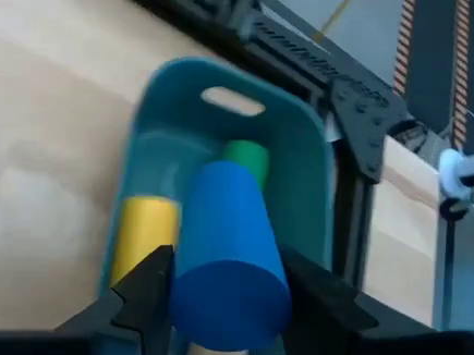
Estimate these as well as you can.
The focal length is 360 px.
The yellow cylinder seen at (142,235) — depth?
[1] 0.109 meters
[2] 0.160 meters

[2] 0.160 meters

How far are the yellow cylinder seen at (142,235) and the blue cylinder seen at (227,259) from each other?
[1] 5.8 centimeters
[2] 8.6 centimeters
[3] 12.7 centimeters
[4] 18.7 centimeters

[2] 8.6 centimeters

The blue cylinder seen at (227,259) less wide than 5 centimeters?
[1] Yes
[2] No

[1] Yes

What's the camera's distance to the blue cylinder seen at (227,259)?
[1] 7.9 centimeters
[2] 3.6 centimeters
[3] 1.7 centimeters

[1] 7.9 centimeters

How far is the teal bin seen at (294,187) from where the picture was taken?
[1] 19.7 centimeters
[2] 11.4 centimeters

[1] 19.7 centimeters

